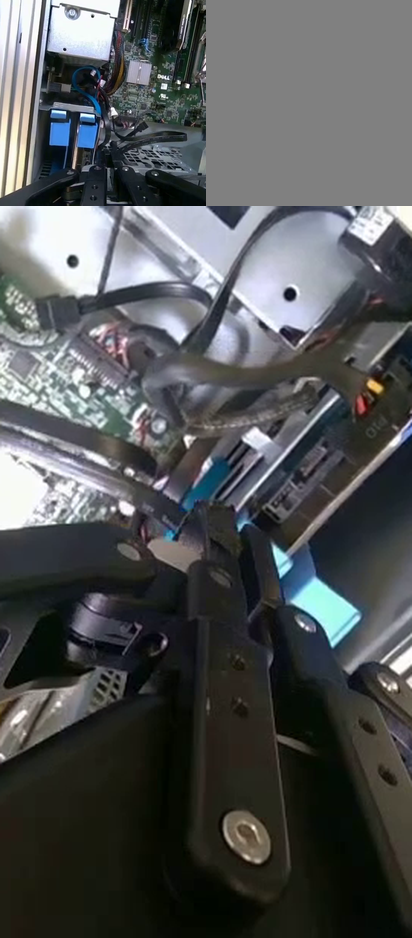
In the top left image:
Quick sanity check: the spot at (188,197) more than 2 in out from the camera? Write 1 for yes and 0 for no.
1
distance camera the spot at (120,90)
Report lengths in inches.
Measured from the camera, the spot at (120,90) is 12.9 in away.
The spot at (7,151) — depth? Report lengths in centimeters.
From where the picture was taken, the spot at (7,151) is about 32.2 cm away.
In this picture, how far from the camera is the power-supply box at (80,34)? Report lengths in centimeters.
In camera coordinates, the power-supply box at (80,34) has a depth of 16.6 cm.
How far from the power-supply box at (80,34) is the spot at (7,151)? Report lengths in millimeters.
From the spot at (7,151) to the power-supply box at (80,34) it is 281 mm.
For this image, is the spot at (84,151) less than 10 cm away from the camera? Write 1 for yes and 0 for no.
0
